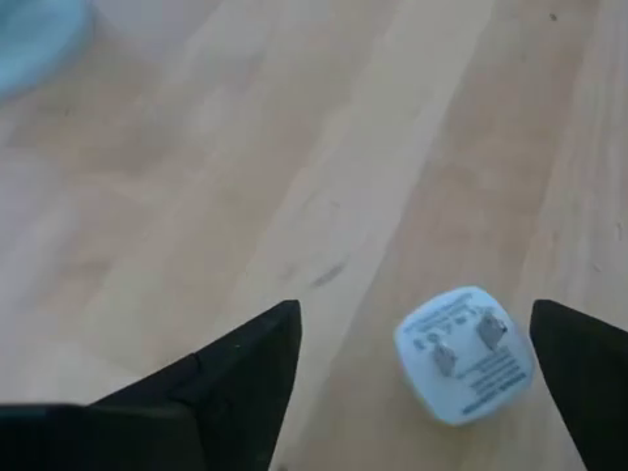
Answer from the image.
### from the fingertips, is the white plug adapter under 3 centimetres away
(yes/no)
Yes.

